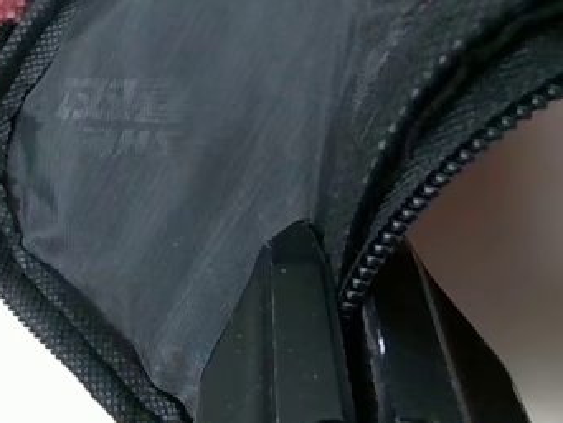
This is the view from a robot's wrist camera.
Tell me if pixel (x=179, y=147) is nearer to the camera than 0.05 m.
No
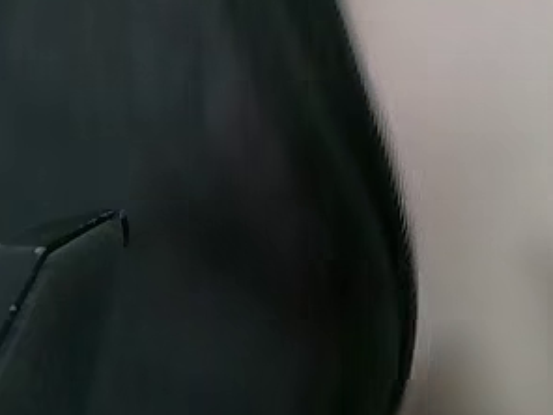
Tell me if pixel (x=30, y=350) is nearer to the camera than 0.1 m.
Yes
